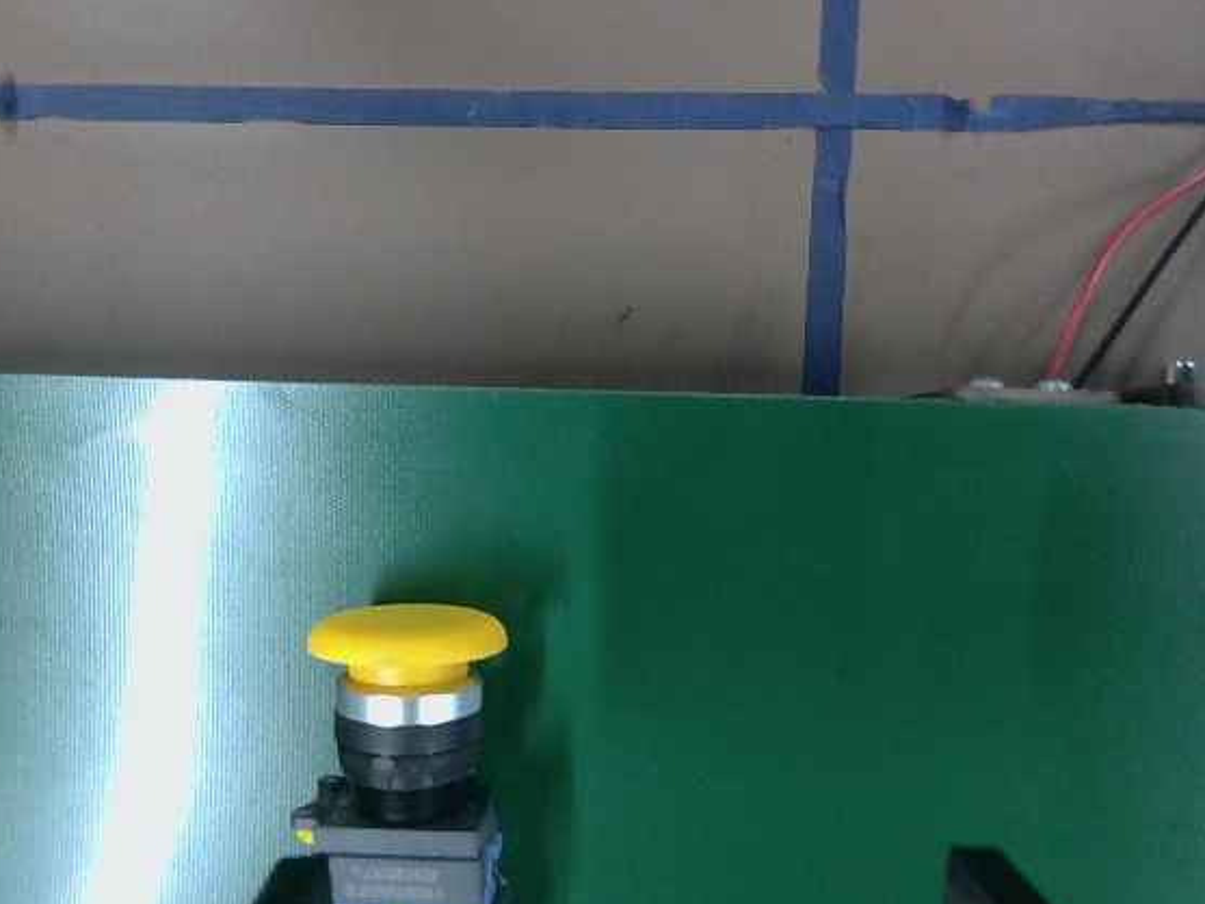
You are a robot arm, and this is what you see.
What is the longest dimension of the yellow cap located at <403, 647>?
Around 39 millimetres.
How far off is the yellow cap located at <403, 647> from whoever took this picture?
Around 194 millimetres.
